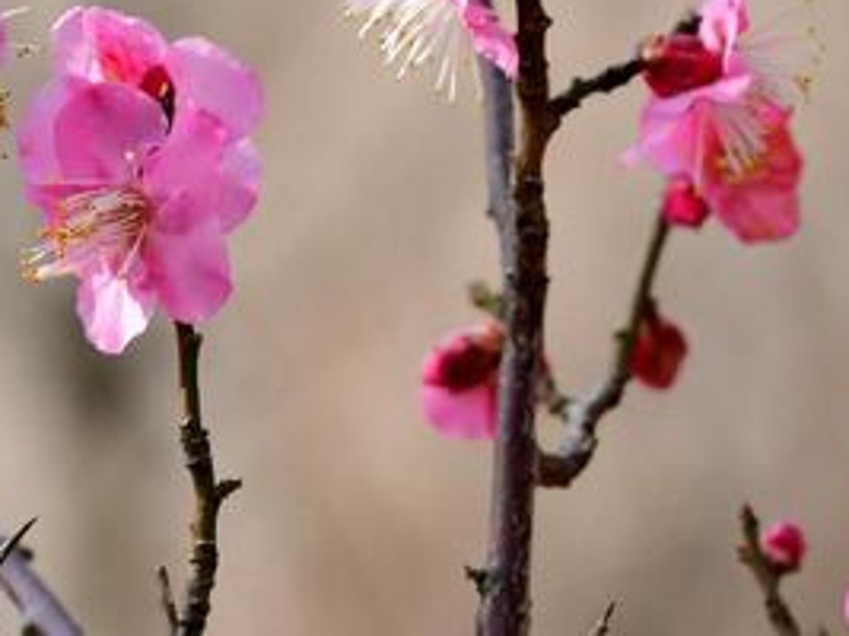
Width-wise, the pink plum blossom near (x=131, y=208) comes in at 2.5 cm.
